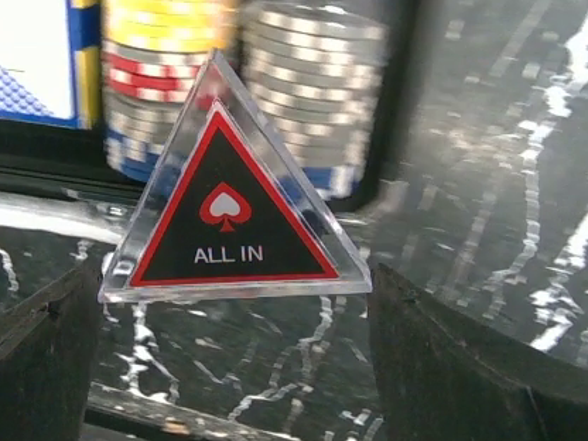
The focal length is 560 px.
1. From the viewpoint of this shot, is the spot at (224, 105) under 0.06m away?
No
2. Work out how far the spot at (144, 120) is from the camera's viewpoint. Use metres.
About 0.160m
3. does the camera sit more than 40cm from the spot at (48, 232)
No
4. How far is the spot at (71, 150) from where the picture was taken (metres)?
About 0.179m
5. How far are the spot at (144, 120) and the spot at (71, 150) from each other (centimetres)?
About 3.6cm
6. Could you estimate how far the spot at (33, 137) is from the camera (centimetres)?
About 18.0cm
